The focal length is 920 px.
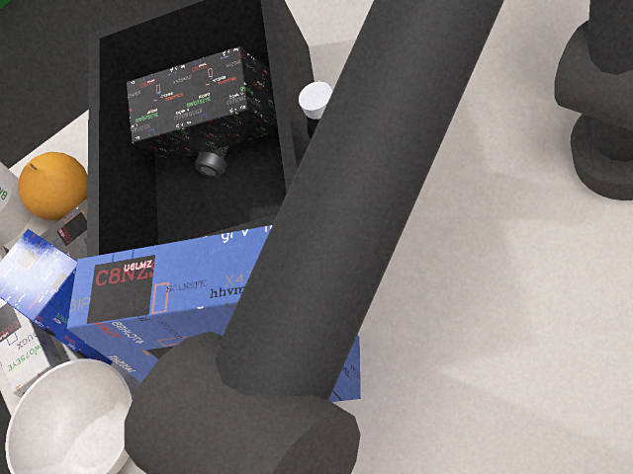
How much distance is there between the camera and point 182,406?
1.280 feet

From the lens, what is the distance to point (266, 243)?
1.351 feet

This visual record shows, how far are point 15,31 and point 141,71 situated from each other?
1.709m

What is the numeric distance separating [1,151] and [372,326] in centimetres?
173.7

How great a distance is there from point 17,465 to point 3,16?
6.676 feet

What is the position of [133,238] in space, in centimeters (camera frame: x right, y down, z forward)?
(-17.6, 0.1, 88.4)

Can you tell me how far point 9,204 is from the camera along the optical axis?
3.259ft

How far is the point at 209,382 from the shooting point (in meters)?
0.394

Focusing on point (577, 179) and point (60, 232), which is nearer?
point (577, 179)

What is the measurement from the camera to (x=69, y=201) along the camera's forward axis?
0.963 metres

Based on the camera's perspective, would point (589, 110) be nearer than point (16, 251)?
Yes

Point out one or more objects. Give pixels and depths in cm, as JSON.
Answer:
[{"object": "bowl", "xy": [70, 422], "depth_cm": 86.9}, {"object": "box", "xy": [202, 105], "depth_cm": 86.7}]

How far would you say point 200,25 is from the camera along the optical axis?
3.111 ft

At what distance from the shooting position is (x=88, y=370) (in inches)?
33.67

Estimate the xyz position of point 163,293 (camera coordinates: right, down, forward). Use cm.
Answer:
(-10.8, 4.0, 65.2)

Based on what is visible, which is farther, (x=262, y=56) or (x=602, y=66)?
(x=262, y=56)

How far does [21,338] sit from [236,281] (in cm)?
35.6

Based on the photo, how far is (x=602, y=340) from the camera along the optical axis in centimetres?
74.4
